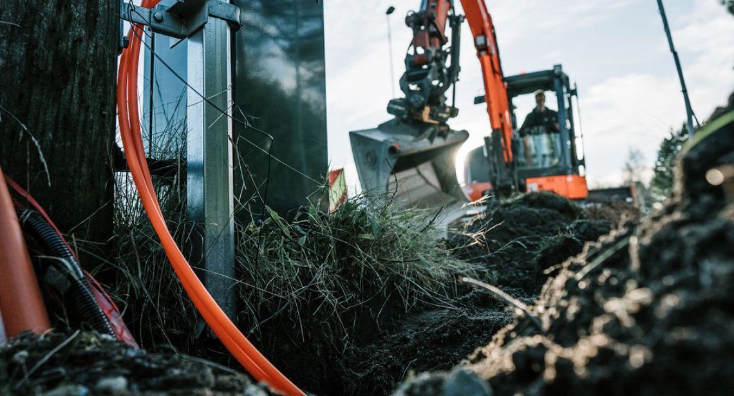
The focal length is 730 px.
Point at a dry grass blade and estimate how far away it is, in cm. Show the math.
Position in the image: (507, 299)
Opposite edges: (463, 276), (543, 326)
Apparent size = sqrt((543 - 463)^2 + (326 - 276)^2) = 94 px
Real size: about 20.9 cm
Distance from the camera = focal length * real size / apparent size = 730 * 20.9 / 94 = 162.3 cm
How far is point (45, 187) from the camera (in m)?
2.190
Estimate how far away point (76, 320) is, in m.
1.932
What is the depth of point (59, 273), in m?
1.926
